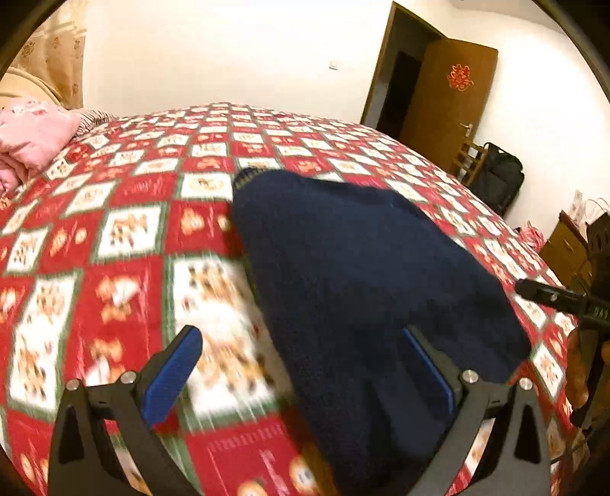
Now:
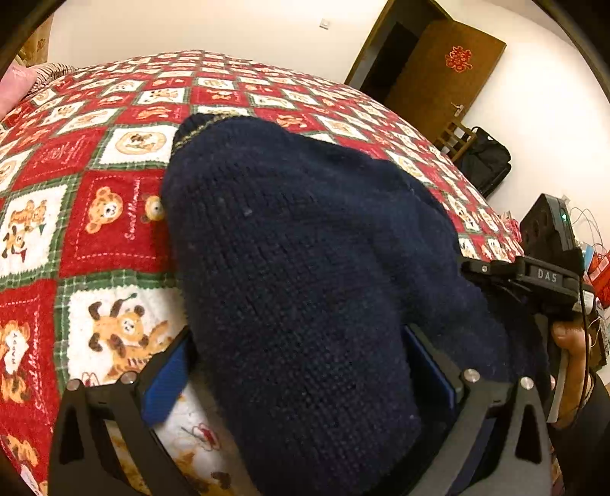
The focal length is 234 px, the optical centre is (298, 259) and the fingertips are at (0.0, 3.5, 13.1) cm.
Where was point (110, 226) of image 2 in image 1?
[198, 231]
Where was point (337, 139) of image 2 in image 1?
[345, 177]
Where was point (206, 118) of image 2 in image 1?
[250, 171]
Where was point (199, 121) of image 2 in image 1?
[246, 174]
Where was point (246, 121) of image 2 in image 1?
[277, 172]
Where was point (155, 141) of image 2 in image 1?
[216, 184]
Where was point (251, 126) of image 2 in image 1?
[281, 175]
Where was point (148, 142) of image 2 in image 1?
[212, 185]
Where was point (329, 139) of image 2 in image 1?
[338, 178]
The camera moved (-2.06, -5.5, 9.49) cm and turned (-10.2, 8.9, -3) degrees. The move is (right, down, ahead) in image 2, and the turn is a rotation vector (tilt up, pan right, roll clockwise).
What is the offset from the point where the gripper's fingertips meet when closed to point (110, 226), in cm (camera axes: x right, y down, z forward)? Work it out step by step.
Match in image 1: (198, 231)
Lens distortion: too large to triangulate
Estimated depth ≈ 11.1 cm
Right of the camera ≈ -11.9 cm
Down from the camera ≈ -2.1 cm
From the fingertips = (right, down, depth) - fingertips = (-11.9, -2.1, 11.1) - (0.0, 3.5, 13.1) = (-11.9, -5.6, -2.0) cm
Between the fingers? no
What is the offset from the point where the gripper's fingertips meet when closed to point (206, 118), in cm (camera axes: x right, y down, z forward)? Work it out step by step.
Match in image 1: (250, 171)
Lens distortion: too large to triangulate
Estimated depth ≈ 12.1 cm
Right of the camera ≈ -5.9 cm
Down from the camera ≈ -9.0 cm
From the fingertips = (right, down, depth) - fingertips = (-5.9, -9.0, 12.1) - (0.0, 3.5, 13.1) = (-5.9, -12.5, -1.0) cm
Between the fingers? no
